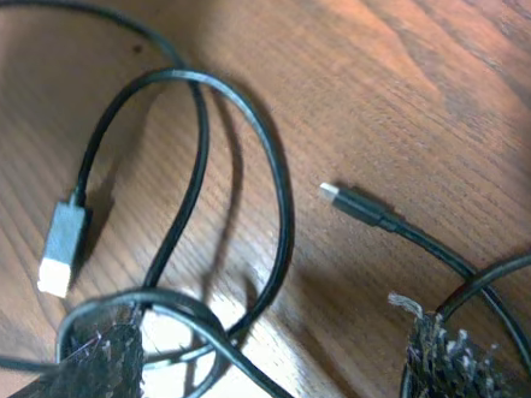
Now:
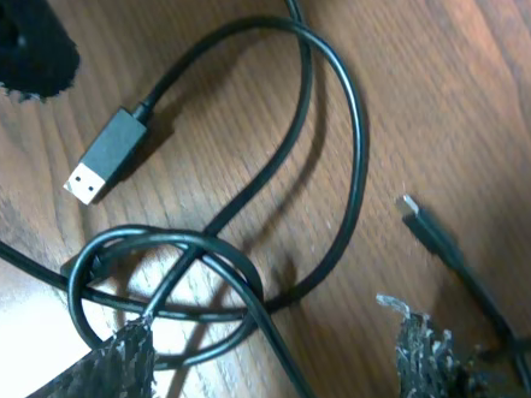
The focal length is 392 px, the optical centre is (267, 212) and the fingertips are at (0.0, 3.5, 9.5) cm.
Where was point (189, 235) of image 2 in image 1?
[136, 292]
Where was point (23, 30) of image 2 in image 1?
out of view
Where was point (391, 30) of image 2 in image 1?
[269, 35]
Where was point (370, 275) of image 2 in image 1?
[323, 265]
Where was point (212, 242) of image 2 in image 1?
[153, 292]
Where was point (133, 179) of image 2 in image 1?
[94, 256]
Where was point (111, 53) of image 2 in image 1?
[44, 155]
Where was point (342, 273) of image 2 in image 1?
[295, 272]
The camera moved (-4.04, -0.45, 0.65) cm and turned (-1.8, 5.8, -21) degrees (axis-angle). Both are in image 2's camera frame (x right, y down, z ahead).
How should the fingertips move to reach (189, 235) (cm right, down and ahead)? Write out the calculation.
Same point in image 1: (136, 292)
Lens distortion: small
Corrected for the turn = (136, 292) rotated by (1.8, -5.8, 21) degrees = (73, 221)
Parallax in x = 73 - 189 = -116 px
Pixels from centre = 73 - 267 = -194 px
Depth = (focal length * move right - pixels from centre * move ahead) / parallax = (392 * (-4.04) - (-194) * 0.65) / (-116) = (-1583.68 - (-126.1)) / (-116) = -1457.58 / (-116) = 12.6 cm
Right of the camera = (x - centre x) * depth / focal length = (189 - 267) * 12.6 / 392 = -2.5 cm
Down from the camera = (y - centre y) * depth / focal length = (235 - 212) * 12.6 / 392 = 0.7 cm
Offset = (right, down, depth) - fingertips = (-2.5, 0.7, 12.6) - (0.0, 3.5, 9.5) = (-2.5, -2.8, 3.1) cm
Between the fingers? no
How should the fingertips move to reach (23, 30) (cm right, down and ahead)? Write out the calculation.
Same point in image 1: out of view, so can't triangulate
Depth by eye ≈ 9.2 cm
Right of the camera = (x - centre x) * depth / focal length = (23 - 267) * 9.2 / 392 = -5.7 cm
Down from the camera = (y - centre y) * depth / focal length = (30 - 212) * 9.2 / 392 = -4.3 cm
Offset = (right, down, depth) - fingertips = (-5.7, -4.3, 9.2) - (0.0, 3.5, 9.5) = (-5.7, -7.8, -0.3) cm
Between the fingers? no
